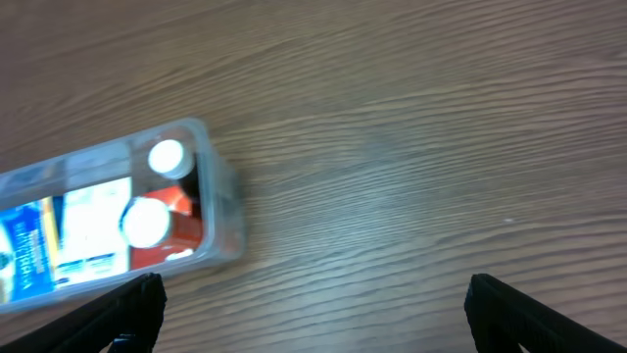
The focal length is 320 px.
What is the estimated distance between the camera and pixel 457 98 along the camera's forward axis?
1.168 ft

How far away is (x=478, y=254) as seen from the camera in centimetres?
30.2

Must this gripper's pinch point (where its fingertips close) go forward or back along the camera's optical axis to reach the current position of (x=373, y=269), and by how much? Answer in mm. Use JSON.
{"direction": "forward", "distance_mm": 222}

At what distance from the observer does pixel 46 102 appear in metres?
0.49

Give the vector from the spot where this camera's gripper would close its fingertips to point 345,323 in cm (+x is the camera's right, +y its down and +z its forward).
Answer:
(3.4, 10.8, 21.2)

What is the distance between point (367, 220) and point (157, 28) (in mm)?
436

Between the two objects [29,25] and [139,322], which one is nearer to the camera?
[139,322]

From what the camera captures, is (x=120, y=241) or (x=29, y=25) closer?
(x=120, y=241)

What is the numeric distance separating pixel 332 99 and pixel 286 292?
0.747ft

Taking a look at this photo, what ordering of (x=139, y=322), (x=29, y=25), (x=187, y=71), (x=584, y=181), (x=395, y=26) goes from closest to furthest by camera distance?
(x=139, y=322), (x=584, y=181), (x=395, y=26), (x=187, y=71), (x=29, y=25)

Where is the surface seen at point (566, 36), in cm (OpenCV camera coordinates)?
(28.8, -15.5, 35.3)

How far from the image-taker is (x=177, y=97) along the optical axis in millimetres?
439

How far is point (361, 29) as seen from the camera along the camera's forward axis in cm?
41.3

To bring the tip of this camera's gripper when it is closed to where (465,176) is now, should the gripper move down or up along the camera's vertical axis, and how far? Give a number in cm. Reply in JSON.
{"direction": "up", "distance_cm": 3.3}

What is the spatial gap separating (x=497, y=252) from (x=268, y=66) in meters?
0.34

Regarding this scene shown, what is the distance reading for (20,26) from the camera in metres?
0.56

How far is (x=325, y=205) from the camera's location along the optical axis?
0.35 m

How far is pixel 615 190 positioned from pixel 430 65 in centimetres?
22.0

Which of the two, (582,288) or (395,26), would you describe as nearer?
(582,288)

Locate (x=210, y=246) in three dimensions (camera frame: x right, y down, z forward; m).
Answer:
(-0.080, 0.057, 0.252)

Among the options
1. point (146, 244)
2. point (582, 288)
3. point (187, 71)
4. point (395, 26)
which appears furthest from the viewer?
point (187, 71)

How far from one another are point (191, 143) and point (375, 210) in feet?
0.64

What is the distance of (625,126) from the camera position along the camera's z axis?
0.31 metres

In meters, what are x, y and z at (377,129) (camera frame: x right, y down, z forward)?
(0.077, -0.052, 0.363)

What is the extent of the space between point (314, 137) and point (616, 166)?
30.0cm

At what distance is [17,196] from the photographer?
36.4 centimetres

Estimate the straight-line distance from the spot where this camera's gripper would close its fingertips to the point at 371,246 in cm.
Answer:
24.1
